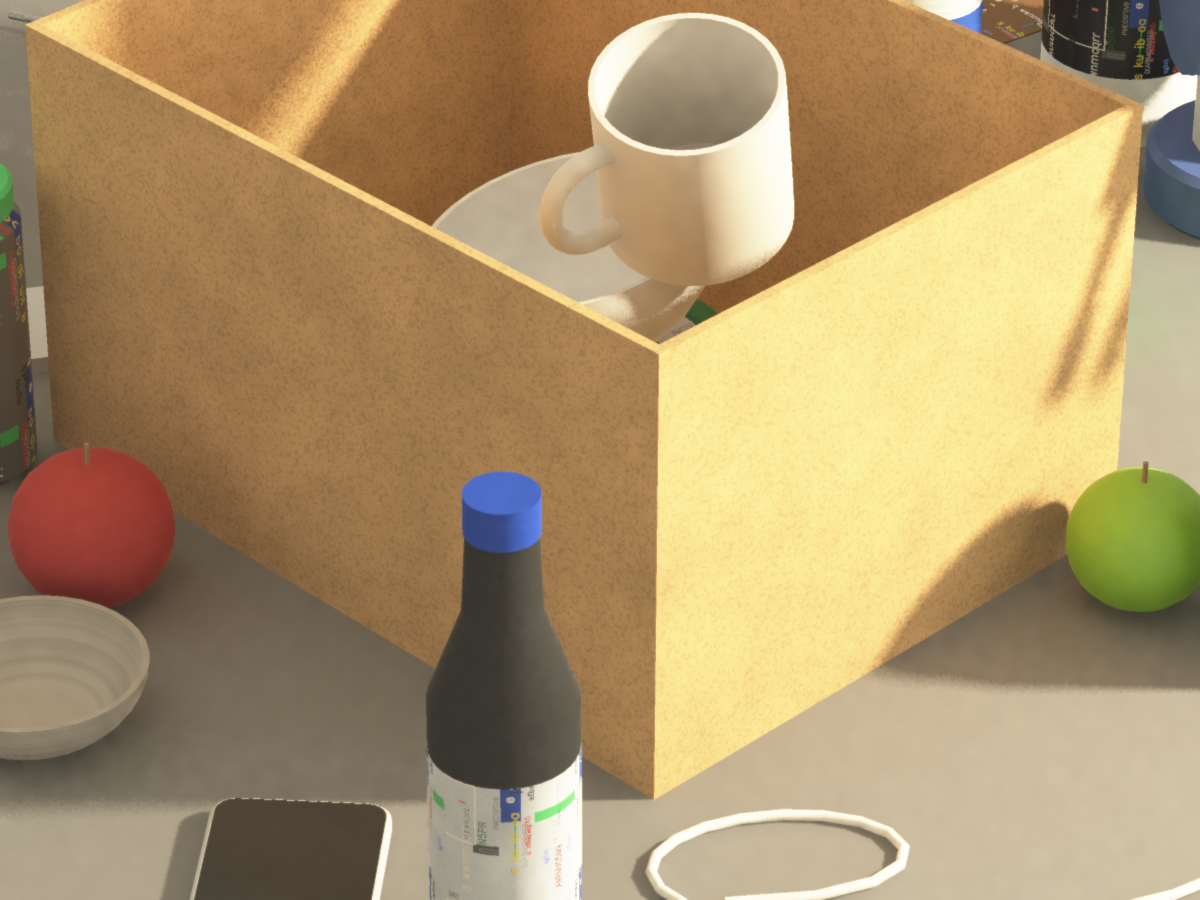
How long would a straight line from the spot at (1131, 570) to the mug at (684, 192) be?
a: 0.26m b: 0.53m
a

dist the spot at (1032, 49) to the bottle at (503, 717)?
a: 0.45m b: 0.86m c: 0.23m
b

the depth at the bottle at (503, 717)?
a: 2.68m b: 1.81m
b

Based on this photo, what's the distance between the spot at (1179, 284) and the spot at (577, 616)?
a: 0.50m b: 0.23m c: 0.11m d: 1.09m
a

